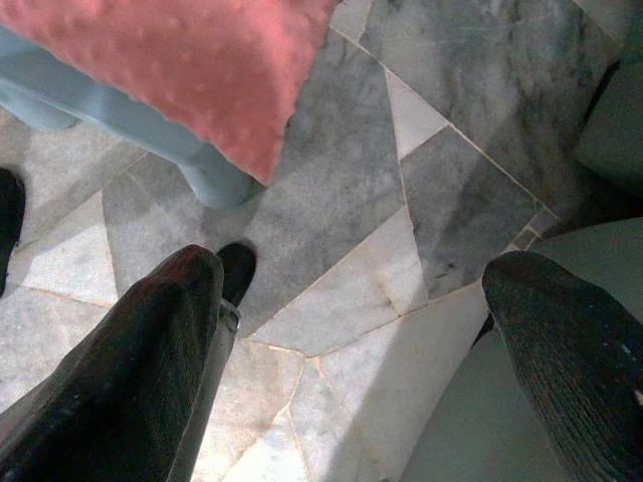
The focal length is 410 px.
Tell me how far into the scene the surface at (27, 271) sits, measured from the camera. Answer in meters. Roughly is fine. Leave out the unit. Answer: 0.59
Give me the range from the camera to the surface at (456, 222). Answer in meters. Roughly is fine. Leave out the unit. Answer: 0.67
The surface at (382, 419) is how far from the camera? Answer in meters. Roughly is fine. Leave out the unit. Answer: 0.66
Report the depth value at the surface at (359, 45). Answer in meters. Roughly is fine. Leave out the unit. Answer: 0.63
what depth is the surface at (496, 206) at
Answer in meters. Roughly is fine. Leave out the unit. Answer: 0.68
Find the distance between the surface at (351, 336) and the camera. Answer in meters. Roughly is fine. Leave out the unit. Answer: 0.65
